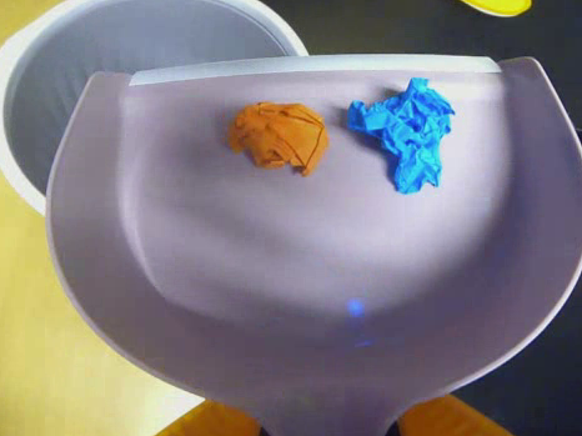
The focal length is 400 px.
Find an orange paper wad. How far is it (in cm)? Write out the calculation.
Location: (279, 134)
Edge pixels: (230, 127), (328, 144)
Size in pixels = sqrt((328 - 230)^2 + (144 - 127)^2) = 99 px
Actual size: about 4.2 cm
Distance = focal length * actual size / size in pixels = 400 * 4.2 / 99 = 17.0 cm
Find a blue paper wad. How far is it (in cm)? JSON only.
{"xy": [406, 133], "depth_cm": 15.7}
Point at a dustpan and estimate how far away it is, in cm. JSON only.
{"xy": [325, 262], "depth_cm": 16.1}
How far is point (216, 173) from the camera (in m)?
0.167
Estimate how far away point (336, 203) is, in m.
0.165
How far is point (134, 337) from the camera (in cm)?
11.8
